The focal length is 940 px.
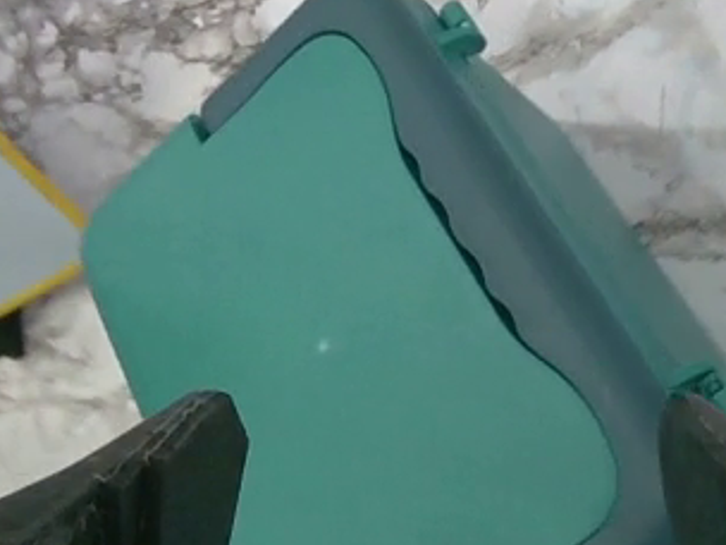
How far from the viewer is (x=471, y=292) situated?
256 mm

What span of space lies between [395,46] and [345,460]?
124mm

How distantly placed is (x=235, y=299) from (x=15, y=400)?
1.128ft

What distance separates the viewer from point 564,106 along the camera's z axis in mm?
420

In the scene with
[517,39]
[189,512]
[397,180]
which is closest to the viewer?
[189,512]

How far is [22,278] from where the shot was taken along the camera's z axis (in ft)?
1.819

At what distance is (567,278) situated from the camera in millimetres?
242

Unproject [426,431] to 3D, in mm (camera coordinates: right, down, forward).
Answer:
(18, 44, 257)

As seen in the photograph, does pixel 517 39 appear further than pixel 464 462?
Yes

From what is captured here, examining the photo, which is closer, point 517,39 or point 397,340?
point 397,340

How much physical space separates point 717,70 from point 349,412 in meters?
0.227

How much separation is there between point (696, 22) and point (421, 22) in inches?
6.51

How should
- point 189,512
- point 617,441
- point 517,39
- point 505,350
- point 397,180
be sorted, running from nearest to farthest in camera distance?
1. point 189,512
2. point 617,441
3. point 505,350
4. point 397,180
5. point 517,39

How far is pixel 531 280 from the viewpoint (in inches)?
9.69

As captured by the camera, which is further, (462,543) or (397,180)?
(397,180)

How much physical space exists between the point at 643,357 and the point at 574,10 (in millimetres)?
243

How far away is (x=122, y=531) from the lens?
0.108 metres

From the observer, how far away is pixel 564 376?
0.236m

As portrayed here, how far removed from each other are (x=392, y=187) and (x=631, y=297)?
0.077 meters

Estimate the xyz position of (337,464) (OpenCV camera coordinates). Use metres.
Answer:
(-0.007, 0.055, 0.271)

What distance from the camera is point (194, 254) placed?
12.47 inches

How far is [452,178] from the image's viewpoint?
26.5 cm

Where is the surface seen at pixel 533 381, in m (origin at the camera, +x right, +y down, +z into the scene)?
(0.045, 0.028, 0.241)
